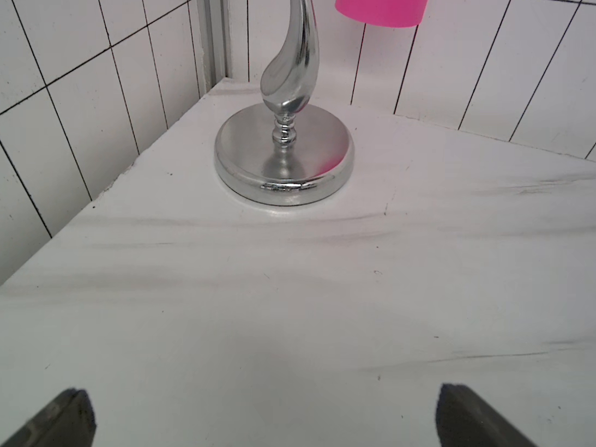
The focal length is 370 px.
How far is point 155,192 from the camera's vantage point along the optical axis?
0.34m

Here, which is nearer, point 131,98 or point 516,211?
point 516,211

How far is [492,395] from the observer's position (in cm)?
25.3

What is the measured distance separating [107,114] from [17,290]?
0.19m

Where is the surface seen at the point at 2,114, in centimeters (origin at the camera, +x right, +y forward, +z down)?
(-23.9, 26.3, -8.2)

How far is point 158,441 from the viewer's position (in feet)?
0.69

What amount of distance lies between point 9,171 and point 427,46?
439 mm

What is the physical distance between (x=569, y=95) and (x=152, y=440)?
48.0cm

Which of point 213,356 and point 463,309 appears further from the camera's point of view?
point 463,309

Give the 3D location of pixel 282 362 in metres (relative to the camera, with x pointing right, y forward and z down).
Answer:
(-0.012, 0.249, 0.085)

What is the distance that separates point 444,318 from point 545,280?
0.09 meters

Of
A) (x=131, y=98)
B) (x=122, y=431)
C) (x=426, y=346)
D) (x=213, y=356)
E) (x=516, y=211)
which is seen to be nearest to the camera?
(x=122, y=431)

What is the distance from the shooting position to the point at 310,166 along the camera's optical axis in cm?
35.2

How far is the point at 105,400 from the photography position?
8.64 inches

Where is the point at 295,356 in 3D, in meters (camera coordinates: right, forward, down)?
(-0.003, 0.253, 0.081)

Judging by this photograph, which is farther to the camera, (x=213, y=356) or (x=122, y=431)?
(x=213, y=356)

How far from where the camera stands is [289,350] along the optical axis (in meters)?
0.26

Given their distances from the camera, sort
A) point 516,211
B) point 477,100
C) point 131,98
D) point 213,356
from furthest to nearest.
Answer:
point 477,100 → point 131,98 → point 516,211 → point 213,356

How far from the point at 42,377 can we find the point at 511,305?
0.33 meters

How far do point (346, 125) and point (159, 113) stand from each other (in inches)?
9.28

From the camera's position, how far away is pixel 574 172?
41.1 centimetres

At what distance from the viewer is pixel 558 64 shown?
1.304ft

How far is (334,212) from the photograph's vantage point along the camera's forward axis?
34.2 cm
